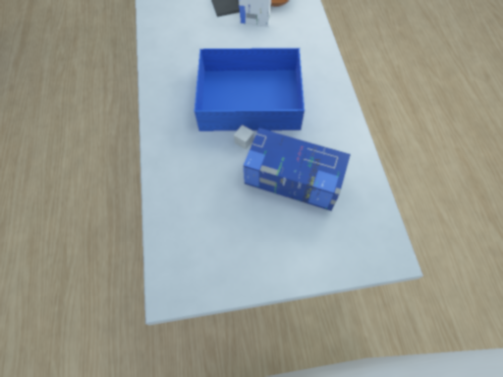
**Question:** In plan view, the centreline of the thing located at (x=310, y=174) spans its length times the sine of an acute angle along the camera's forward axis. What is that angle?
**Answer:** 20 degrees

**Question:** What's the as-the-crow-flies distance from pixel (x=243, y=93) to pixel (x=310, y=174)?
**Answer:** 33.1 cm

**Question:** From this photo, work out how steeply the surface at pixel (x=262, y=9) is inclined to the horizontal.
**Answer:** 90 degrees

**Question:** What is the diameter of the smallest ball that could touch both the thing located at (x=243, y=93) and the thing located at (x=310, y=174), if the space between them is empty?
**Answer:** 5.2 cm

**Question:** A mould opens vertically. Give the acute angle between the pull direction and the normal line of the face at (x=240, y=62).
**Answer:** 90 degrees

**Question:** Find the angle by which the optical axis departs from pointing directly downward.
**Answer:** 26 degrees

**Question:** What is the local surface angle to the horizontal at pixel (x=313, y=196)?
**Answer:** 90 degrees

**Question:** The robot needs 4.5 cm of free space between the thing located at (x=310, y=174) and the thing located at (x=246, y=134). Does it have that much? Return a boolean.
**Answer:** false

